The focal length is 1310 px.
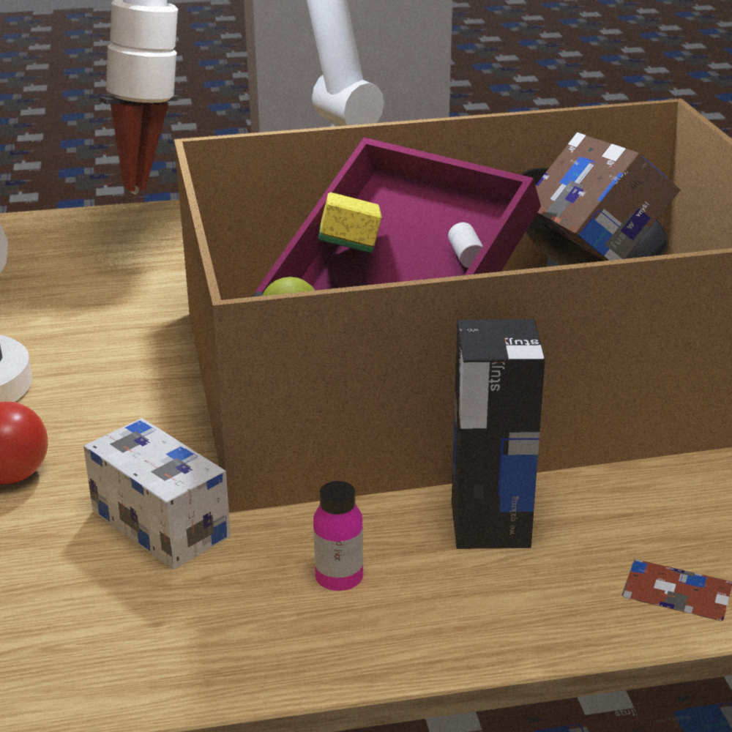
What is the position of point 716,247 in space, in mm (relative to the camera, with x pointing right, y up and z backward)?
(399, 135, -1489)

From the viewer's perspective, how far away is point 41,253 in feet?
5.61

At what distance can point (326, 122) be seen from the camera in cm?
378.8

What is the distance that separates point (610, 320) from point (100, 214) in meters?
0.86

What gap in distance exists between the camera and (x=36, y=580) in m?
1.15

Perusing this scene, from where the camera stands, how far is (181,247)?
1724 millimetres

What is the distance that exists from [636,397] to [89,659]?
0.56 meters

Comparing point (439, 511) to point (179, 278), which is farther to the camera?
point (179, 278)

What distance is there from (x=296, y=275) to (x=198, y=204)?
0.570 feet

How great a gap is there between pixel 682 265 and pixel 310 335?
1.137 feet

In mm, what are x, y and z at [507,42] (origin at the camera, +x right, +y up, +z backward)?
(554, 1267, -5124)

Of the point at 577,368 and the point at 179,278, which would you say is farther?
the point at 179,278

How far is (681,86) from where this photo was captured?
4654 mm

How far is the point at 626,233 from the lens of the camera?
4.188ft

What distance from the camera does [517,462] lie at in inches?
44.48

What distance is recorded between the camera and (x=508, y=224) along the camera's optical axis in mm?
1314

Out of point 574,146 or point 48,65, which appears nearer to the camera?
point 574,146
